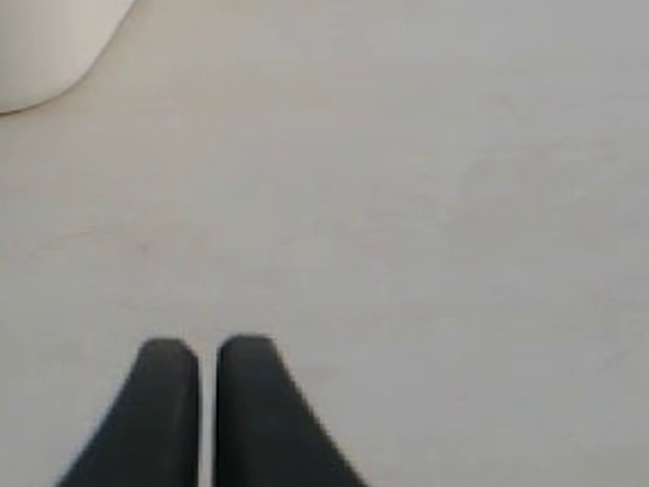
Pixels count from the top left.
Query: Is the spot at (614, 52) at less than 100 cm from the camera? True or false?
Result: true
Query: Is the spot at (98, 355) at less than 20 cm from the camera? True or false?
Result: false
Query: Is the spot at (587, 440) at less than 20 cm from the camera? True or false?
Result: false
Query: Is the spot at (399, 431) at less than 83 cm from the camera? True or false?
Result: true
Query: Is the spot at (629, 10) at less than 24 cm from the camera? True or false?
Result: false
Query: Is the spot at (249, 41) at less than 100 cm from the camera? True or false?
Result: true
